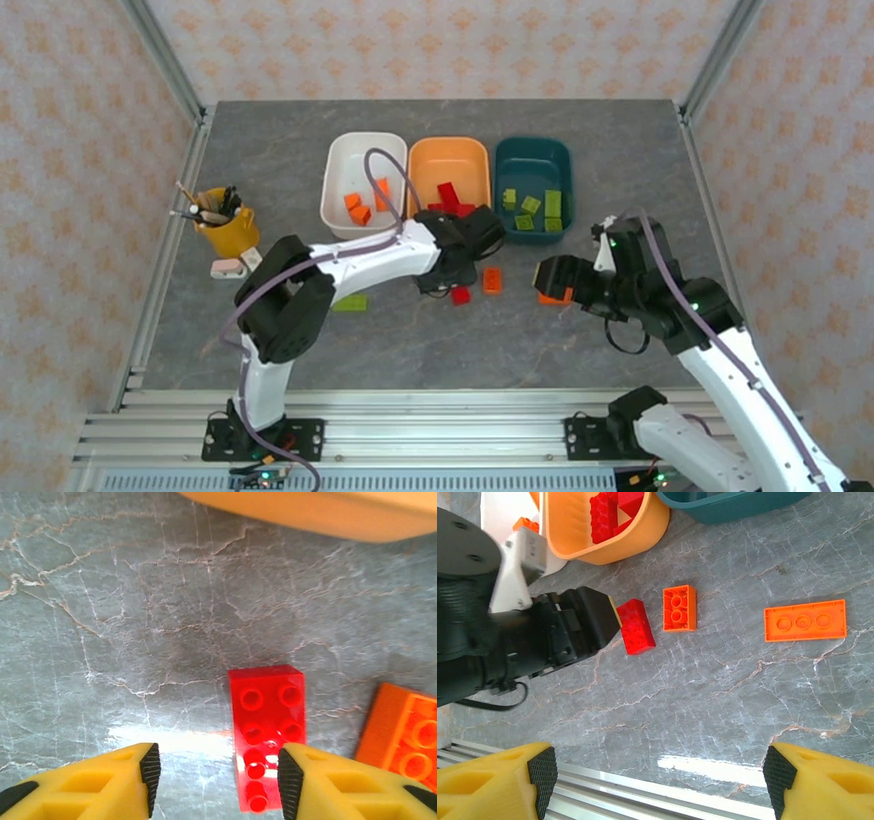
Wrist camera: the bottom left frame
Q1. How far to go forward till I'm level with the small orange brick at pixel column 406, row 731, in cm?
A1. 2.3cm

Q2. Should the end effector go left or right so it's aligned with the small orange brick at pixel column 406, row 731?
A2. Right

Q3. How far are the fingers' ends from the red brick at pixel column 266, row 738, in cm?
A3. 3.3cm

